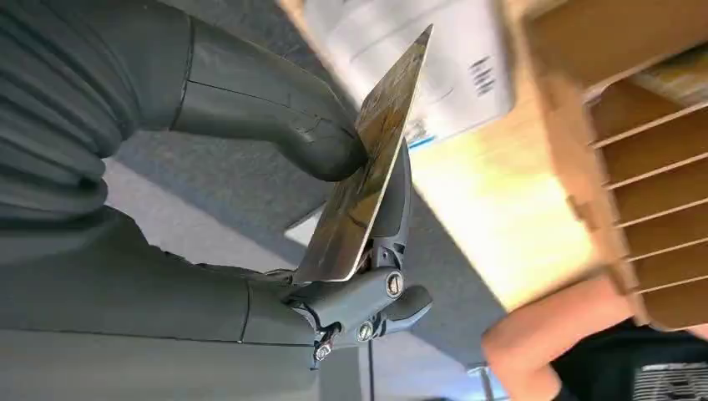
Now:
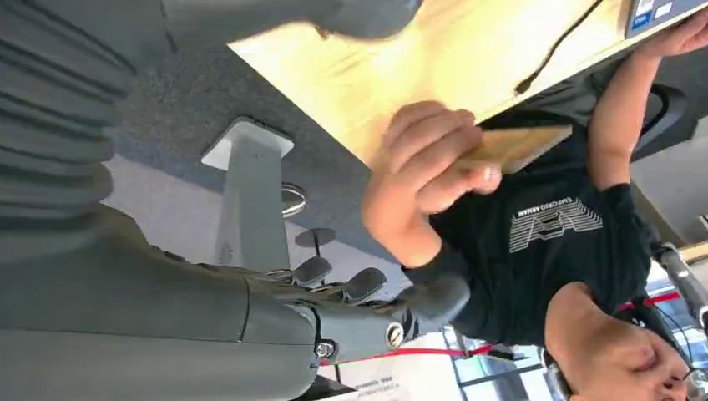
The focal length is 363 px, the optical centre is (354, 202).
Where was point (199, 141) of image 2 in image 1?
[287, 216]
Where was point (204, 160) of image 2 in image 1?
[287, 233]
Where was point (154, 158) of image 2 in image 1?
[243, 225]
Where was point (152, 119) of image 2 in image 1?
[252, 193]
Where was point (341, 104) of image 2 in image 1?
[514, 273]
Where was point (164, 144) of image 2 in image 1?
[256, 214]
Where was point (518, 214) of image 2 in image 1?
[642, 368]
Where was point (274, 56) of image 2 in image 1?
[479, 240]
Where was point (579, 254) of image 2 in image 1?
out of view
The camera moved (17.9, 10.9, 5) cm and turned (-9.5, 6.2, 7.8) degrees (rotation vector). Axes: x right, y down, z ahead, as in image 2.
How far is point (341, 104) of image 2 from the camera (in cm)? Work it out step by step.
Same point in image 1: (514, 273)
Lens distortion: small
Corrected for the turn = (514, 273) rotated by (9.5, -6.2, -7.8) degrees = (471, 192)
Disparity in x = 471 - 341 = 130 px
Pixels from centre = 471 - 354 = 117 px
Depth = (focal length · move right - pixels from centre · move ahead) / disparity = (363 · 17.9 - 117 · 5) / 130 = (6497.7 - 585) / 130 = 5912.7 / 130 = 45.5 cm
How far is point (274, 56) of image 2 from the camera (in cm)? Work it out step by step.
Same point in image 1: (479, 240)
Lens distortion: small
Corrected for the turn = (479, 240) rotated by (9.5, -6.2, -7.8) degrees = (436, 165)
Disparity in x = 436 - 274 = 162 px
Pixels from centre = 436 - 354 = 82 px
Depth = (focal length · move right - pixels from centre · move ahead) / disparity = (363 · 17.9 - 82 · 5) / 162 = (6497.7 - 410) / 162 = 6087.7 / 162 = 37.6 cm
